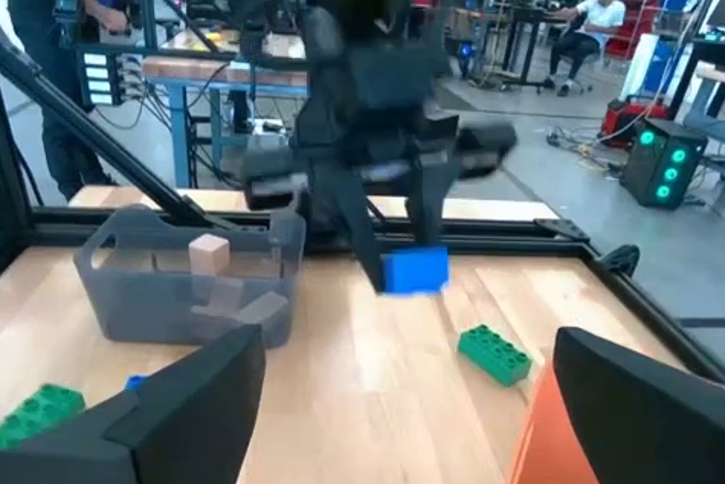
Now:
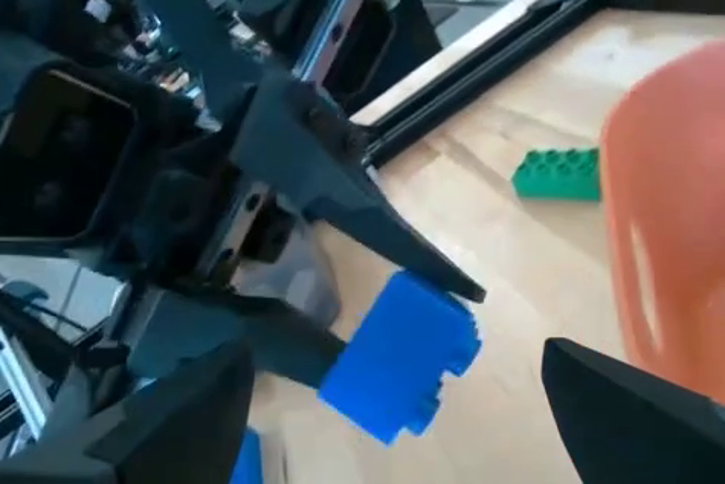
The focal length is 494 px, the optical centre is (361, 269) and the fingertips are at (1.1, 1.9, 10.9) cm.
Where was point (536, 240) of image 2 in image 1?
[454, 388]
